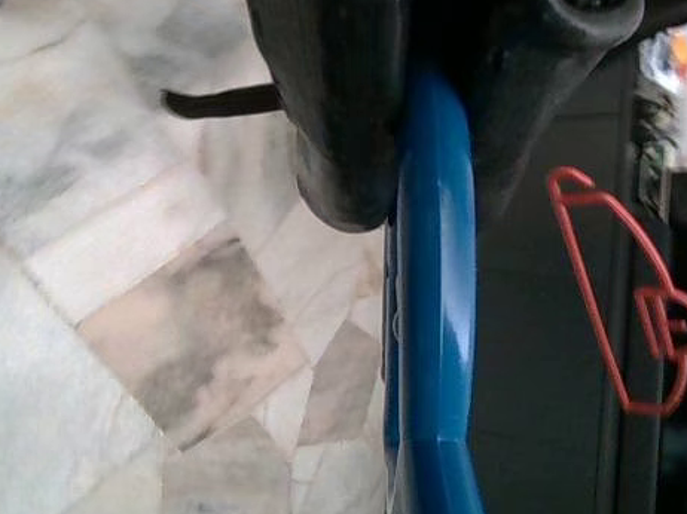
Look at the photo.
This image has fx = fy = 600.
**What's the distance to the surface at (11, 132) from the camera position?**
approx. 795 mm

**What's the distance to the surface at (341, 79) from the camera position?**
approx. 59 mm

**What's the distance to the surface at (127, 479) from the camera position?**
approx. 908 mm

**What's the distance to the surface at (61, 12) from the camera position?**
approx. 832 mm

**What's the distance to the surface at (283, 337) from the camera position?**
approx. 1104 mm

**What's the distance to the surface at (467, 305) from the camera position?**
approx. 62 mm

